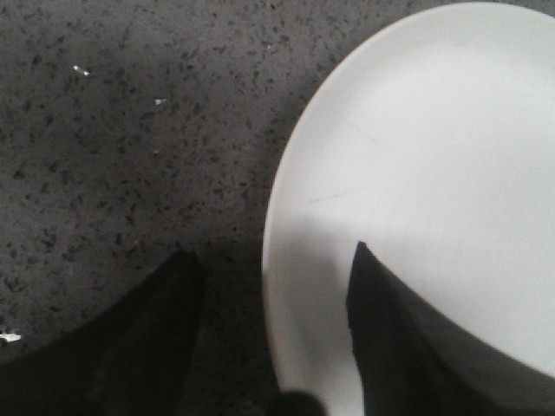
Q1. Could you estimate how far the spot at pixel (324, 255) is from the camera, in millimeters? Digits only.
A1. 148

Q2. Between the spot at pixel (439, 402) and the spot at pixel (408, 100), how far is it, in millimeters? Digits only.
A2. 116

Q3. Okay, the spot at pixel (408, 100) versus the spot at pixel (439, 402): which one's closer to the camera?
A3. spot at pixel (439, 402)

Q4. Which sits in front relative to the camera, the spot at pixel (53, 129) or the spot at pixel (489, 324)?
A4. spot at pixel (53, 129)

